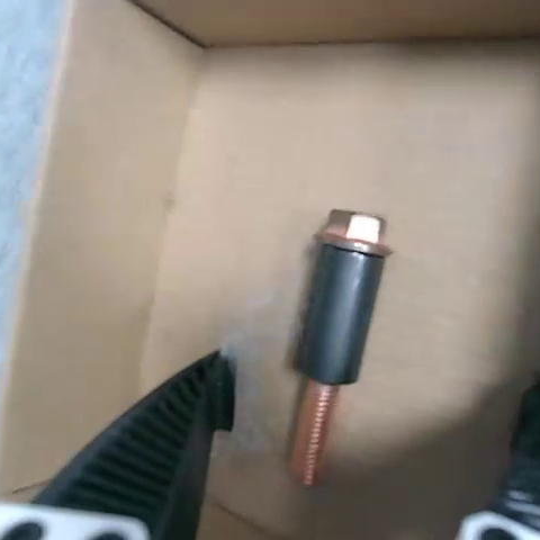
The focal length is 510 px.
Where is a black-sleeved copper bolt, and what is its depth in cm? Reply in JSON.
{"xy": [341, 315], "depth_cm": 13.4}
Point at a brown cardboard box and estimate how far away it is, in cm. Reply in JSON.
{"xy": [96, 226], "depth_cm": 15.6}
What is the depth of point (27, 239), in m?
0.140
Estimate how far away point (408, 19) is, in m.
0.129
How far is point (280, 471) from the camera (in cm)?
15.5
